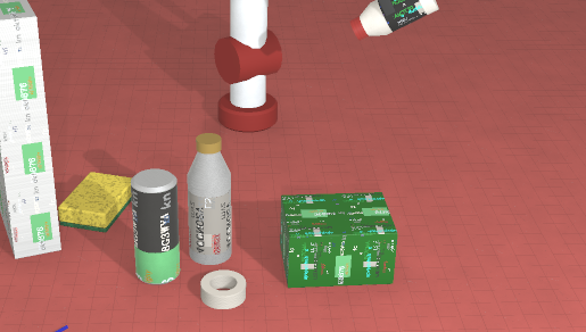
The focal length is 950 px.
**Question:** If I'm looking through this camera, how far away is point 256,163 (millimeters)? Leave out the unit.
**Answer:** 1420

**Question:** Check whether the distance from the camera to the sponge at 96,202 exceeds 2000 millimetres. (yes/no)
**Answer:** No.

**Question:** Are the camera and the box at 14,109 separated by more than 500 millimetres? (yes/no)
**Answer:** Yes.

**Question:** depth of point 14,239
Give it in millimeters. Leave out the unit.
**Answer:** 1165

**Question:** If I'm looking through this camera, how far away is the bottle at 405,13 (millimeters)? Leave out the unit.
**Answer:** 1174

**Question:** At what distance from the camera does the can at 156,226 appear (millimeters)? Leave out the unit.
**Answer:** 1095

